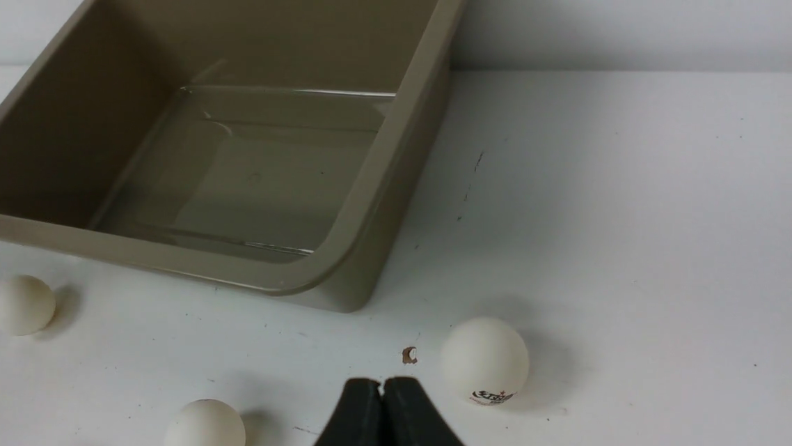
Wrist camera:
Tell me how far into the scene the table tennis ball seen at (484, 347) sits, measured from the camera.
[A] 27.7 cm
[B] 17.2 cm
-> A
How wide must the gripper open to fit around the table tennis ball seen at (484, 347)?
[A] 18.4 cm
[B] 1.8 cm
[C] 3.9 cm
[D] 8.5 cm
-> C
